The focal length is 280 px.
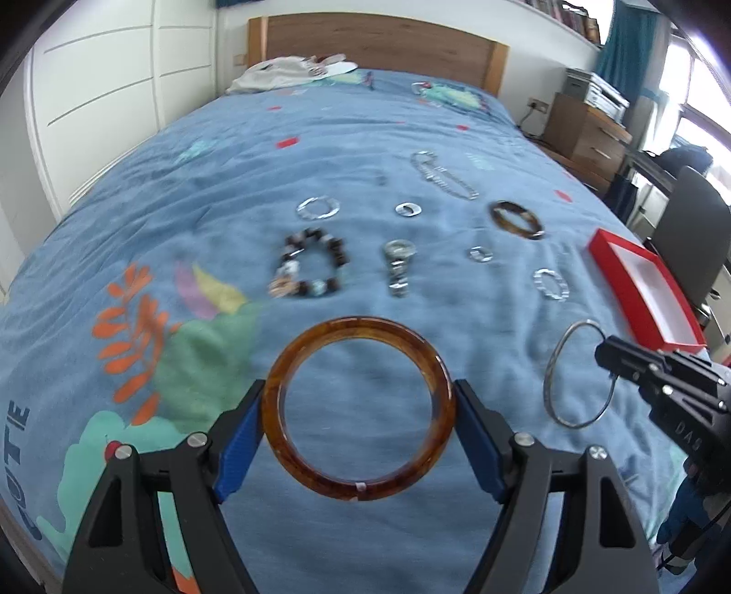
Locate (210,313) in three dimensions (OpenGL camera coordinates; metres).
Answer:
(-0.111, -0.004, -0.185)

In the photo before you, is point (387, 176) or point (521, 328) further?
point (387, 176)

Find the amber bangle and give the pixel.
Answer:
[359,407]

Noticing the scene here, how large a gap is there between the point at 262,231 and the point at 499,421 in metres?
0.240

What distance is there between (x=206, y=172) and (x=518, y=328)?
1.352 ft

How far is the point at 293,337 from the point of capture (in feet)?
0.596

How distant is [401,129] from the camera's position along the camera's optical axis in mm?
512

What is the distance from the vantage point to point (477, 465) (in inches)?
3.03

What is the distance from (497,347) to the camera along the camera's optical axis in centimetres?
19.2

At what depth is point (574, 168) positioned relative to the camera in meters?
1.234

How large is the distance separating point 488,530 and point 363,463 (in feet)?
0.288

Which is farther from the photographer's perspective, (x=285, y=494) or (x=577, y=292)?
(x=577, y=292)

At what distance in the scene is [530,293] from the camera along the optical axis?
8.91 inches

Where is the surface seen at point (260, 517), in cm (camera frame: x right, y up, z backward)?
(-5.4, -11.1, -11.2)

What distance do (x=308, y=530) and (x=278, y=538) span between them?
0.056ft

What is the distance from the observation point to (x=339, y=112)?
58.9cm

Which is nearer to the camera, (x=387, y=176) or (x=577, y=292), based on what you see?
(x=577, y=292)

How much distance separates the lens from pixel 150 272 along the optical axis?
20.3 centimetres

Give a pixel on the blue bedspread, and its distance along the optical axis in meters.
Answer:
(347, 151), 0.373 meters
